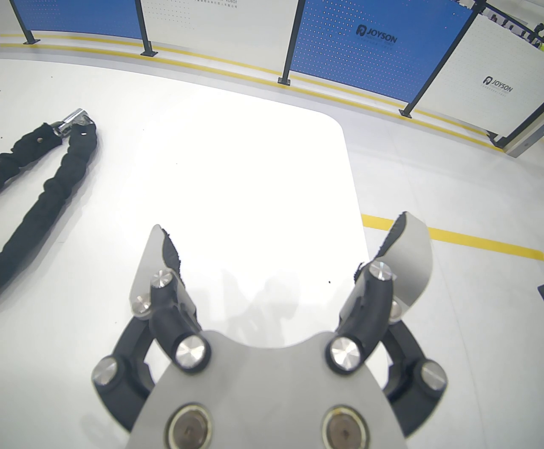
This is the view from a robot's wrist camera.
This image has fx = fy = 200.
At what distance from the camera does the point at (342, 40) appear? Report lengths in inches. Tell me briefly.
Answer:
The point at (342, 40) lies at roughly 71.7in from the camera.
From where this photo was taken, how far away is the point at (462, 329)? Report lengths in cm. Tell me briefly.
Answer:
The depth of the point at (462, 329) is 97.7cm.
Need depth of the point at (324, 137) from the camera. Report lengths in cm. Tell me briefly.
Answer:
The point at (324, 137) lies at roughly 38.4cm from the camera.
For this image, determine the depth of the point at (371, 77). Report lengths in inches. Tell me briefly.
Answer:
The point at (371, 77) appears at a camera distance of 80.1in.
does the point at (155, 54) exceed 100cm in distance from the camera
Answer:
yes
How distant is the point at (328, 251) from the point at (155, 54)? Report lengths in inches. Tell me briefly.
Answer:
The distance from the point at (155, 54) to the point at (328, 251) is 112.0in.
